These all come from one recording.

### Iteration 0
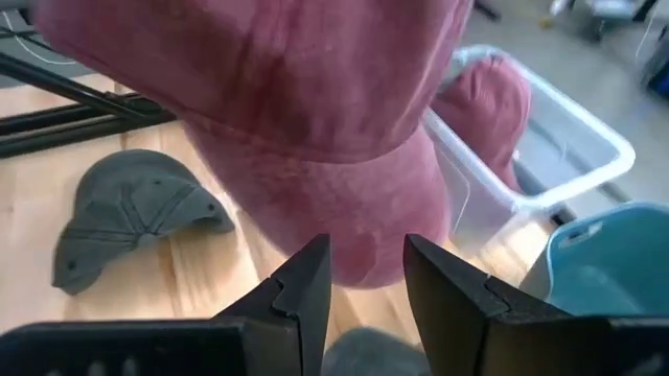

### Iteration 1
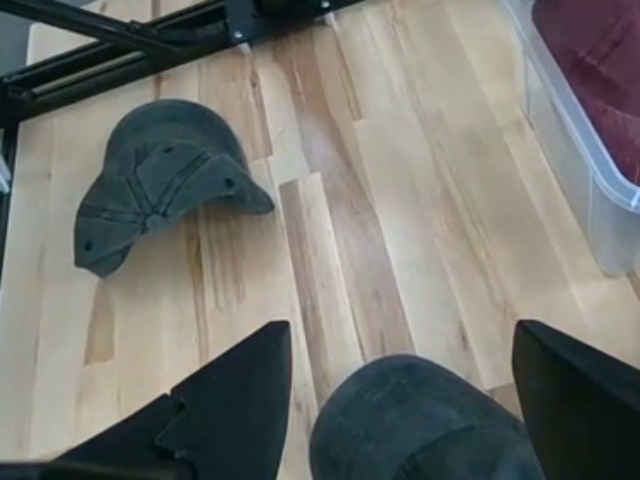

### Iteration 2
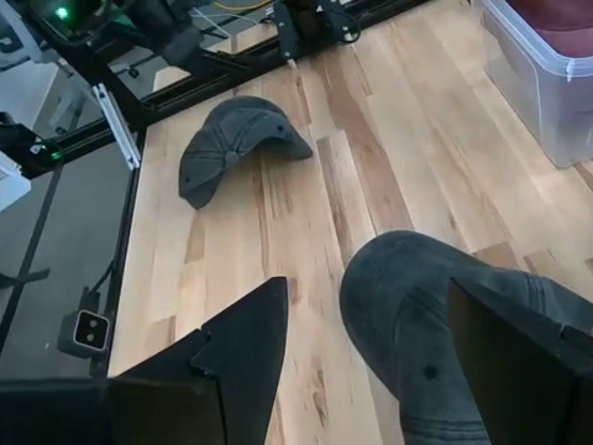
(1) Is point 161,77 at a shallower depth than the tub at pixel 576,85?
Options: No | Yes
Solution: No
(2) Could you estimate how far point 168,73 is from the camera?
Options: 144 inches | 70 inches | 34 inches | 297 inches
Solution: 34 inches
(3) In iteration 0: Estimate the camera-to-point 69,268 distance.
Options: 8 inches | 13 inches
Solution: 13 inches
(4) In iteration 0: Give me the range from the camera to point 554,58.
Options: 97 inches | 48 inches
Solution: 97 inches
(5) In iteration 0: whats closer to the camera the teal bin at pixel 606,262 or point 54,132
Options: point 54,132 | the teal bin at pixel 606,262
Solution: the teal bin at pixel 606,262
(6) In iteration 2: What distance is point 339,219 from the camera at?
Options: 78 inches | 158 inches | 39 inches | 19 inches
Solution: 19 inches
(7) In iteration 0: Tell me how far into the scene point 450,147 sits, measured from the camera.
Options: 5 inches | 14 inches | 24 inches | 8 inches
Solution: 14 inches
